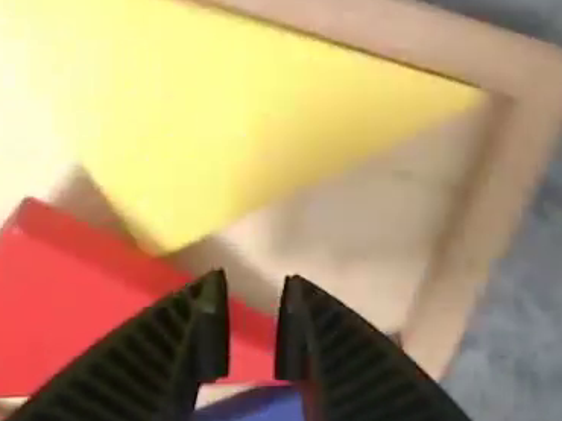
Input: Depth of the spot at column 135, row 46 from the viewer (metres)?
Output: 0.123
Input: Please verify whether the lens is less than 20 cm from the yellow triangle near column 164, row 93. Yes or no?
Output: Yes
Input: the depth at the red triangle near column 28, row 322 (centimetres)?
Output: 14.2
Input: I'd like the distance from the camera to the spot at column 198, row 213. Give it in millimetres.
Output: 139
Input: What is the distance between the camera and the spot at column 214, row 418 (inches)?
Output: 6.3
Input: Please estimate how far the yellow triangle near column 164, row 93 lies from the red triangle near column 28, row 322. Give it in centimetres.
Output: 5.6
